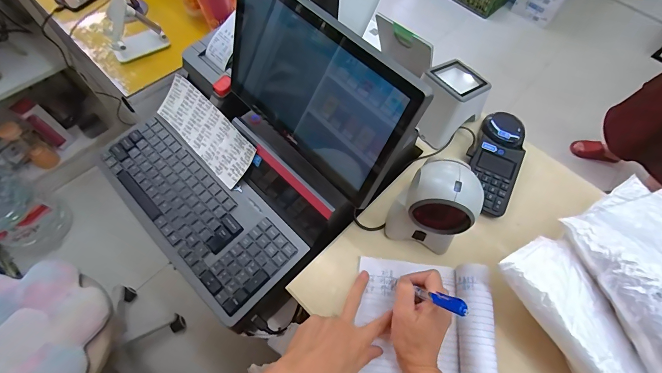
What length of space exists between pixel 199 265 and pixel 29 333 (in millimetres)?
622

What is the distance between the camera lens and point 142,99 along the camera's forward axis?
64.7 cm

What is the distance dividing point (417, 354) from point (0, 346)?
95.6cm

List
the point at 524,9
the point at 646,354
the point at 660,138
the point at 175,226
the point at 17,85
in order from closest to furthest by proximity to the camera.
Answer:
the point at 646,354 < the point at 175,226 < the point at 17,85 < the point at 660,138 < the point at 524,9

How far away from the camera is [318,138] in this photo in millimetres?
1455

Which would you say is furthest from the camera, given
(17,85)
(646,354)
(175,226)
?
(17,85)

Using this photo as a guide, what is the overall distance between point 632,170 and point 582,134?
0.28 meters

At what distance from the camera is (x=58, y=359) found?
748mm

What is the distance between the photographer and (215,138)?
551 mm

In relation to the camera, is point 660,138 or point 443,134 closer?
point 443,134

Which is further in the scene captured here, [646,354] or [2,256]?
[2,256]

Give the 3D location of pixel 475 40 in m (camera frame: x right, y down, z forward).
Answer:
(0.837, -0.840, 1.864)

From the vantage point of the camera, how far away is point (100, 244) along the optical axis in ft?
4.25

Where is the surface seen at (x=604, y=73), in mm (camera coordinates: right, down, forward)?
(1418, -582, 1670)

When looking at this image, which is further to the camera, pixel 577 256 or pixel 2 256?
pixel 2 256

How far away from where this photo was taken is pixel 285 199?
1377mm

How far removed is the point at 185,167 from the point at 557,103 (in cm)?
187.3

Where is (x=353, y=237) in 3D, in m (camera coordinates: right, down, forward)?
(0.036, 0.080, 0.504)

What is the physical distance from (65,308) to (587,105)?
7.284 feet

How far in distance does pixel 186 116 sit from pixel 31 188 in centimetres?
123.2

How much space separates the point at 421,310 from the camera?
0.38 metres

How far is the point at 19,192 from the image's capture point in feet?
4.22

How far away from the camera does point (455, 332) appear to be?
427 millimetres
